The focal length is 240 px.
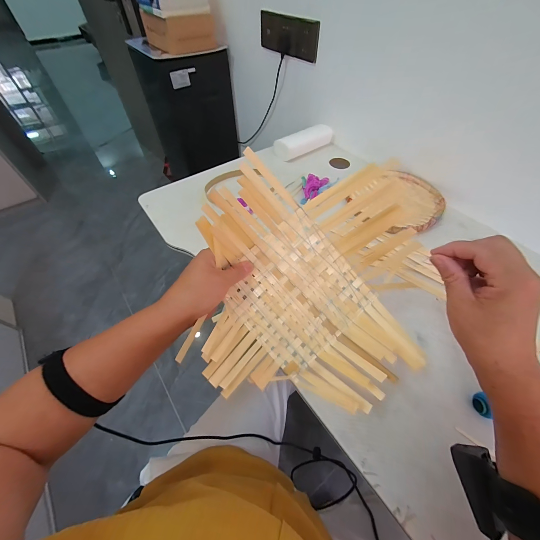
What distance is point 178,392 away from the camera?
41.01 inches

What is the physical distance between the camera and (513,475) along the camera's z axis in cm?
21.2

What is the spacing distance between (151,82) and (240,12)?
419 mm

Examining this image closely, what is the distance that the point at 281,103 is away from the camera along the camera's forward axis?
0.885m

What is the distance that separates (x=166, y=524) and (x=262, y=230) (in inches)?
11.54

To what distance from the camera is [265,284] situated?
336 mm

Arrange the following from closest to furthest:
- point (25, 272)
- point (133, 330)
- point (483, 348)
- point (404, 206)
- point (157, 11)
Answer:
point (483, 348) < point (133, 330) < point (404, 206) < point (157, 11) < point (25, 272)

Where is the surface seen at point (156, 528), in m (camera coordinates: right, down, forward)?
(-0.089, 0.204, 0.193)

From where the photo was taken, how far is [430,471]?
0.300m

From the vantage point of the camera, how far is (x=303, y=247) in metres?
0.336

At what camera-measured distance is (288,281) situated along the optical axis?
0.340m

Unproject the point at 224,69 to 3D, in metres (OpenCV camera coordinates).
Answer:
(-0.182, -0.806, 0.981)

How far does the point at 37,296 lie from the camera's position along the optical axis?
4.088ft

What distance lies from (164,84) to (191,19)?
0.221 m

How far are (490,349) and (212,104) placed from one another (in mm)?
1204

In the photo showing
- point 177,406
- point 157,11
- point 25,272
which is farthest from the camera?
point 25,272

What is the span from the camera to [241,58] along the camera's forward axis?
966 millimetres

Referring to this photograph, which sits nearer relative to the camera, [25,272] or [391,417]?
[391,417]

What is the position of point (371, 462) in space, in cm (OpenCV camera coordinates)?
(12.5, 23.7, 30.2)

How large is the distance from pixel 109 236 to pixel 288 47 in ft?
4.602

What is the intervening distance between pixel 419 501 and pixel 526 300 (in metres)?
0.257

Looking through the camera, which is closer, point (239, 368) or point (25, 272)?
point (239, 368)

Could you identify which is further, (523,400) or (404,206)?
(404,206)
